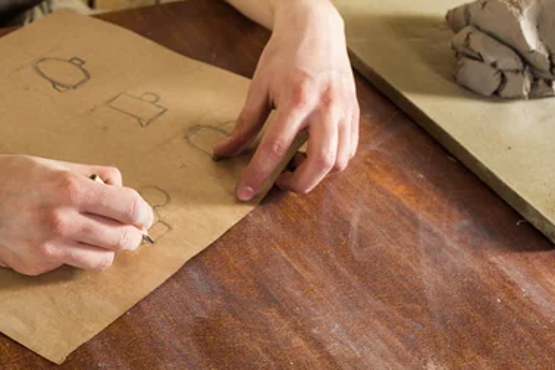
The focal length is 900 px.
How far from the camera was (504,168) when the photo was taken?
1051mm

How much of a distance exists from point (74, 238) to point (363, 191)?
349mm

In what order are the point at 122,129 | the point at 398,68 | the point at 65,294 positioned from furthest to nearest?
the point at 398,68, the point at 122,129, the point at 65,294

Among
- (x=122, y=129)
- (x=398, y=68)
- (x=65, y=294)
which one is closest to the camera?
(x=65, y=294)

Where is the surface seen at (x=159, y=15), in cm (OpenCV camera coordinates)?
(-17, -24, 128)

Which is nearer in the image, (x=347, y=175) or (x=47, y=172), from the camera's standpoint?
(x=47, y=172)

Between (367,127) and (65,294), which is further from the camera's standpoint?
(367,127)

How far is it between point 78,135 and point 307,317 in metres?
0.35

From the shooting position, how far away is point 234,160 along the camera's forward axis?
1.02m

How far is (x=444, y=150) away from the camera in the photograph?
110 cm

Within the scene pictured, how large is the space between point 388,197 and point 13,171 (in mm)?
416

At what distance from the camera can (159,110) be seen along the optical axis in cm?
106

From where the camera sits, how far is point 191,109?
1.08 m

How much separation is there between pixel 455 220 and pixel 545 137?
0.20 metres

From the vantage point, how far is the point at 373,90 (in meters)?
1.20

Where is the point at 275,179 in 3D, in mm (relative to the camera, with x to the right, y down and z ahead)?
(-3, -6, 986)

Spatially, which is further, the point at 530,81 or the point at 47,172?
the point at 530,81

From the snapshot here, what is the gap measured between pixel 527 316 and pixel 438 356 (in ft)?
0.39

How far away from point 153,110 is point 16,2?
455 mm

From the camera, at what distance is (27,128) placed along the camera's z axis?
1.00m

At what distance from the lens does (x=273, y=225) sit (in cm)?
94

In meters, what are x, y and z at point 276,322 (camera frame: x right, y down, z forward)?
(0.00, 0.13, 0.83)

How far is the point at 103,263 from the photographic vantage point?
830 millimetres
